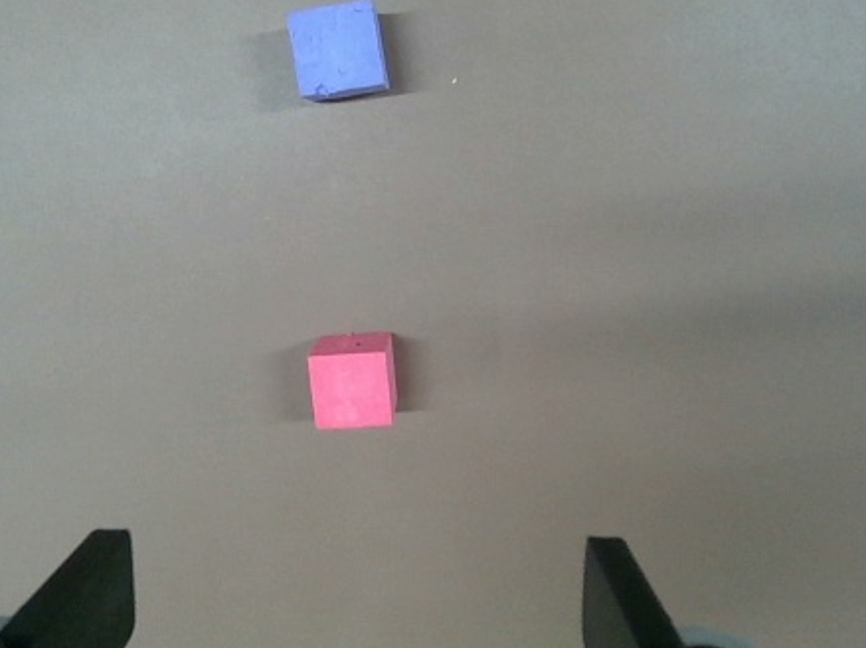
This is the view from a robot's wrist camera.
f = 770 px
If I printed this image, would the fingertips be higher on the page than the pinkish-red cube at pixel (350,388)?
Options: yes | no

no

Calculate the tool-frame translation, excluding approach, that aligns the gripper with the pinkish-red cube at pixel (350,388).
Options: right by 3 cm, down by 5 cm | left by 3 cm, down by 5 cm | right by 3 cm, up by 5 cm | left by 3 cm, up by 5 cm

left by 3 cm, down by 5 cm

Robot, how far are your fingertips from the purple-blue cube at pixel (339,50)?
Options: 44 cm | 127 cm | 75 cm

44 cm

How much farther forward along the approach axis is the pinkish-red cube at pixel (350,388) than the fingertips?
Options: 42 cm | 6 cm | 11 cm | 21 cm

42 cm

